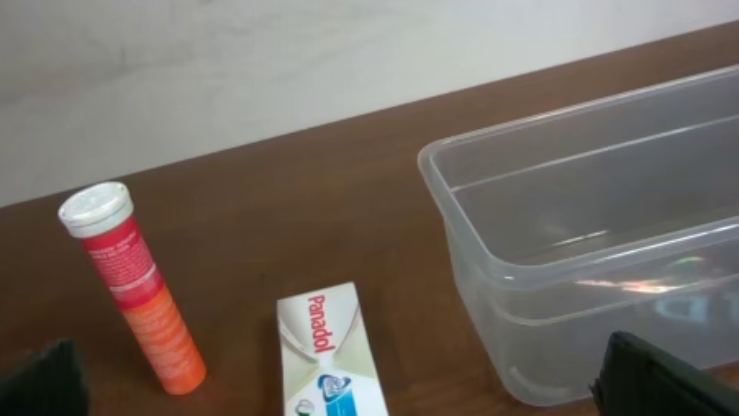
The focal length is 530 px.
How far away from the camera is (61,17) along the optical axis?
0.515m

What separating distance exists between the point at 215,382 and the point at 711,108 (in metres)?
0.350

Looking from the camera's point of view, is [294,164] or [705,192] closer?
[705,192]

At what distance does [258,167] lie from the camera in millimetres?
562

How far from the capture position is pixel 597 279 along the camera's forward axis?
0.220 metres

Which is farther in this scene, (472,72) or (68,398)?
(472,72)

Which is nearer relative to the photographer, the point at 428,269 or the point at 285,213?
the point at 428,269

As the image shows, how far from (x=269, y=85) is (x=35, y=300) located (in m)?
0.315

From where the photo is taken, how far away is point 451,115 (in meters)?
0.585

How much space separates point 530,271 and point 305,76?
43.9 centimetres

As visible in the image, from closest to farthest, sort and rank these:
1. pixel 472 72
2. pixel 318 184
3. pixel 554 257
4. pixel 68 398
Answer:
pixel 68 398 < pixel 554 257 < pixel 318 184 < pixel 472 72

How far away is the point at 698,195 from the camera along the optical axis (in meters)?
0.367

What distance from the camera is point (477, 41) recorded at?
61.4 cm

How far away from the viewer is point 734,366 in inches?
10.97

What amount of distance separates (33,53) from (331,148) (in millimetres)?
326

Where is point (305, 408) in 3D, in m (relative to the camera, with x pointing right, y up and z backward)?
(-0.032, -0.099, -0.268)

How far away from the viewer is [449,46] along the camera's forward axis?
611mm

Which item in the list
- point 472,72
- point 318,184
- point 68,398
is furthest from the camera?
point 472,72

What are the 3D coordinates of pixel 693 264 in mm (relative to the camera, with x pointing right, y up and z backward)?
(133, -23, -224)

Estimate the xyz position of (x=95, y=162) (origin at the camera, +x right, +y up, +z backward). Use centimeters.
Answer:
(-31.8, 5.2, -60.0)

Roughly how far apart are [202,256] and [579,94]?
41.8cm

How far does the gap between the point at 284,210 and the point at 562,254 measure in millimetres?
240

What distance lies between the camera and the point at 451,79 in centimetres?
63.2
